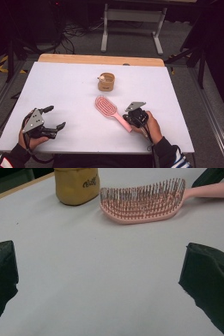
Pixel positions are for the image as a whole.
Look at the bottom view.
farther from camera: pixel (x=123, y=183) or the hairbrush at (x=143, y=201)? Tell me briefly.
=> Pixel (x=123, y=183).
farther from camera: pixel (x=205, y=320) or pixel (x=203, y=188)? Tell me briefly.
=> Pixel (x=203, y=188).
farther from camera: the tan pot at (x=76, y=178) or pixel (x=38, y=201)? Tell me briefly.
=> Pixel (x=38, y=201).
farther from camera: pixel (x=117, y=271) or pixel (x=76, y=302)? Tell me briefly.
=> Pixel (x=117, y=271).
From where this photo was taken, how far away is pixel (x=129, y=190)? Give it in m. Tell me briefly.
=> Depth: 0.282 m.
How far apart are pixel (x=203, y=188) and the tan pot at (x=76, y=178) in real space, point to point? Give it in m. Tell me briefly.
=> Looks like 0.193 m.
